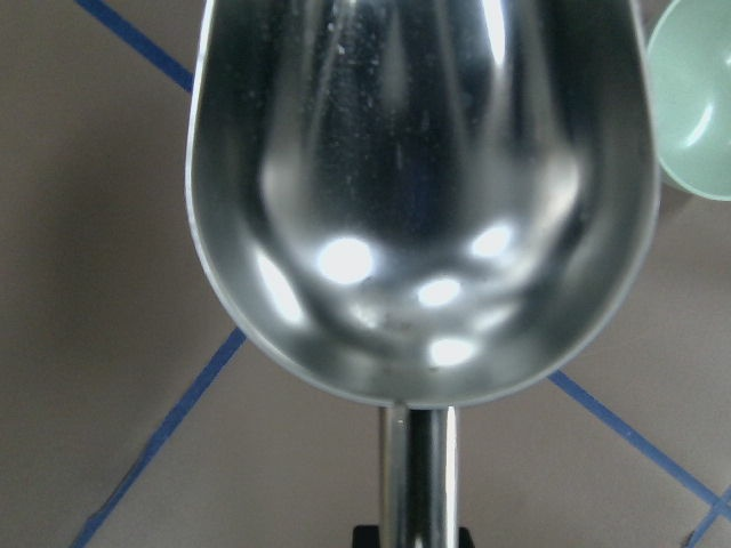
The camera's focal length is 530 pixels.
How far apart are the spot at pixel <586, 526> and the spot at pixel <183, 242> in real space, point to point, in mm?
367mm
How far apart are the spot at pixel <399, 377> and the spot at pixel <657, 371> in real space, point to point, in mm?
350mm
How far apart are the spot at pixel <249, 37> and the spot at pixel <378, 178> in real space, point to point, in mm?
54mm
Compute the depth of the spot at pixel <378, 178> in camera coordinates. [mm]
142mm
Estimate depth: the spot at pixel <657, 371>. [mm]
401mm
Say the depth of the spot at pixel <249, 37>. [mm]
147mm
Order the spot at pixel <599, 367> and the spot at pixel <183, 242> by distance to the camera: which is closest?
the spot at pixel <183, 242>
